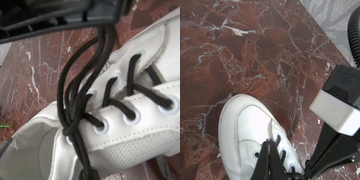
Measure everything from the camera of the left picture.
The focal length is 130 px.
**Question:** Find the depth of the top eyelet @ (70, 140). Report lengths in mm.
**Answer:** The camera sees the top eyelet @ (70, 140) at a depth of 79 millimeters.

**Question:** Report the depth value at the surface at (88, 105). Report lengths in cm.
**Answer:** In camera coordinates, the surface at (88, 105) has a depth of 8.8 centimeters.

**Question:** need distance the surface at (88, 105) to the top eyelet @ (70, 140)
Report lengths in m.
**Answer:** The surface at (88, 105) and the top eyelet @ (70, 140) sit about 0.024 meters from each other.

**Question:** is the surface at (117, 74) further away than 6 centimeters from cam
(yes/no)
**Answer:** yes

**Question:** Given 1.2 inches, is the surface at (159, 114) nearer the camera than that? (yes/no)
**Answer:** no

